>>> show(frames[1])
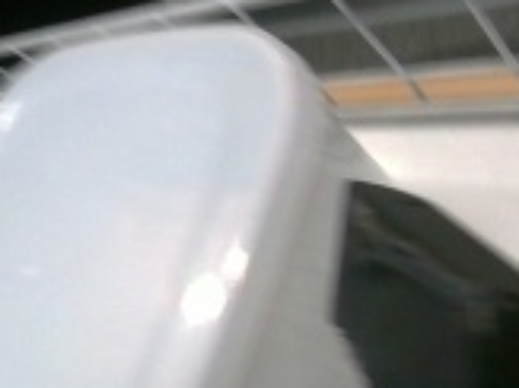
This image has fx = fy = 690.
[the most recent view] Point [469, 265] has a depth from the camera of 3 inches.
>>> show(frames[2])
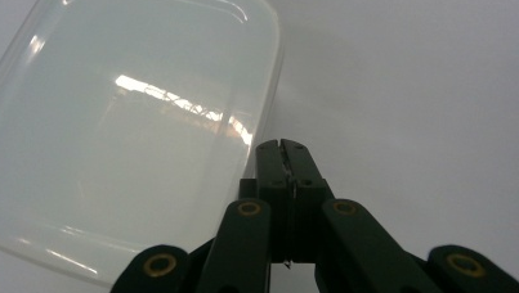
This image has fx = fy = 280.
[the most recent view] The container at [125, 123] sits 7 inches from the camera.
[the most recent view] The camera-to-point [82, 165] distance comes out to 7 inches.
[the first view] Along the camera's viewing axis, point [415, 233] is 3 inches out.
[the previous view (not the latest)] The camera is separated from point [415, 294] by 3 inches.
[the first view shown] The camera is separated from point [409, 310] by 3 inches.
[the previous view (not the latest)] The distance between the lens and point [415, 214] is 3 inches.
